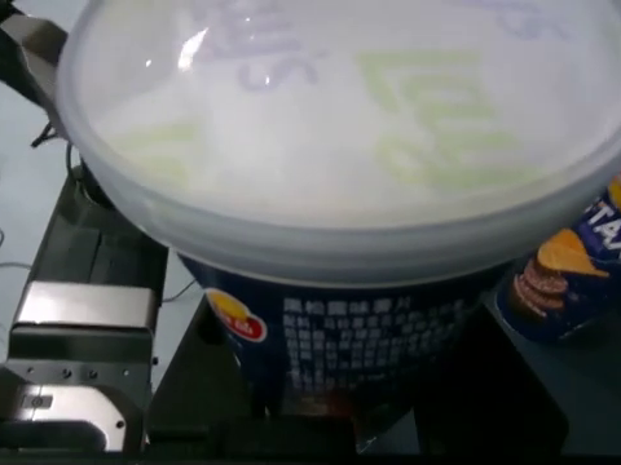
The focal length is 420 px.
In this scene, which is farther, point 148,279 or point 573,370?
point 148,279

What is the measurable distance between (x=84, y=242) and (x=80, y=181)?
80mm

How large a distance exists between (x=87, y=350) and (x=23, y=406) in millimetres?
72

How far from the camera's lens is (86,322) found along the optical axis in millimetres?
428

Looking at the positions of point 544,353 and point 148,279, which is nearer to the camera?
point 544,353

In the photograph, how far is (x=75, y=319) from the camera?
426 mm

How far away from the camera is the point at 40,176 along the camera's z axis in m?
1.52

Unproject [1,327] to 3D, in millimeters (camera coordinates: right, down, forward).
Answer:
(-864, 266, 1148)

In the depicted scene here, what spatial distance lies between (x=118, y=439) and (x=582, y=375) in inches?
15.82

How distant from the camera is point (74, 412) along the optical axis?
1.254 feet

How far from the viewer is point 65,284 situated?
446mm

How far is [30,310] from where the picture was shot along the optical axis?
419mm

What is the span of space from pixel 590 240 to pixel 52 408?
1.509 ft

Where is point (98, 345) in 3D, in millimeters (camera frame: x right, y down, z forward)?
(-219, 117, 430)

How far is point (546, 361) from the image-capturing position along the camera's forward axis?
34.9cm

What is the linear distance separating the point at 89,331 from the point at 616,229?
45.7cm

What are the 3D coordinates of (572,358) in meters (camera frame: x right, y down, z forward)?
(0.215, 0.104, 0.357)

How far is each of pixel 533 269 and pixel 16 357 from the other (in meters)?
0.48

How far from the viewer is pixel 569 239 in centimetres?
29.8

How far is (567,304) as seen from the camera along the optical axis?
1.011ft
